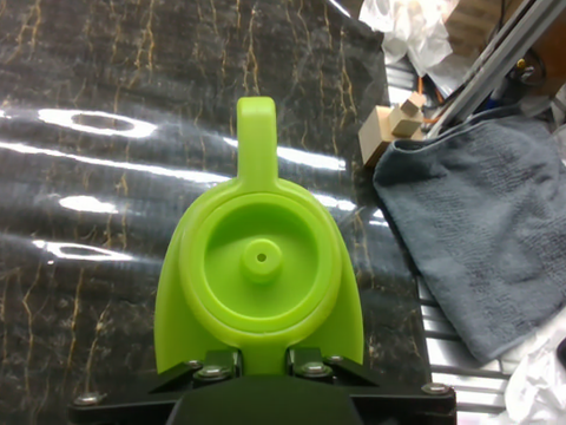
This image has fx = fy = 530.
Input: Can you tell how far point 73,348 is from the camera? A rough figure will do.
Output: 0.51 m.
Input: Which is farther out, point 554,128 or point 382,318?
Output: Point 554,128.
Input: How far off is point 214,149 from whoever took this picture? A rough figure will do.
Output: 0.68 m.
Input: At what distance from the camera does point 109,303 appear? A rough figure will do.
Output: 0.54 m.
